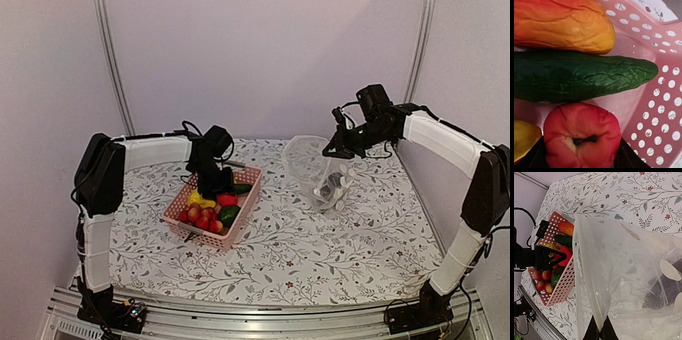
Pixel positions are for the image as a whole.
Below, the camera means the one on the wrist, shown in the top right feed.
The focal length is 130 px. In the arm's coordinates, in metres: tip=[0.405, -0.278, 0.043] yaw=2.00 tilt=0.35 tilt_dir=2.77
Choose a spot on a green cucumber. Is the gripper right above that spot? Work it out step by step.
Green cucumber: at (559, 76)
Spot straight below the gripper: (580, 142)
Error right in the picture ≈ -0.014 m
Error up in the picture ≈ 0.055 m
Picture right, in the arm's axes = (cos(yaw), sin(yaw)) = (cos(2.00), sin(2.00)) = (-0.416, 0.909)
Picture up, in the arm's axes = (-sin(yaw), cos(yaw)) = (-0.909, -0.416)
Move = error right * picture right + error up * picture up = -0.014 * (-0.416, 0.909) + 0.055 * (-0.909, -0.416) = (-0.044, -0.036) m
New position = tip + move = (0.405, -0.278) + (-0.044, -0.036) = (0.361, -0.314) m
Distance to move = sqrt((-0.044)^2 + (-0.036)^2) = 0.057 m
Lined up (within 0.02 m)? 0.057 >= 0.02, so no
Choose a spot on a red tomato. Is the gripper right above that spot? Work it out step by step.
Red tomato: at (581, 135)
Spot straight below the gripper: (580, 142)
Error right in the picture ≈ -0.003 m
Error up in the picture ≈ 0.018 m
Picture right, in the arm's axes = (cos(yaw), sin(yaw)) = (cos(2.00), sin(2.00)) = (-0.416, 0.909)
Picture up, in the arm's axes = (-sin(yaw), cos(yaw)) = (-0.909, -0.416)
Move = error right * picture right + error up * picture up = -0.003 * (-0.416, 0.909) + 0.018 * (-0.909, -0.416) = (-0.015, -0.010) m
New position = tip + move = (0.405, -0.278) + (-0.015, -0.010) = (0.390, -0.288) m
Distance to move = sqrt((-0.015)^2 + (-0.010)^2) = 0.018 m
Lined up (within 0.02 m)? 0.018 < 0.02, so yes
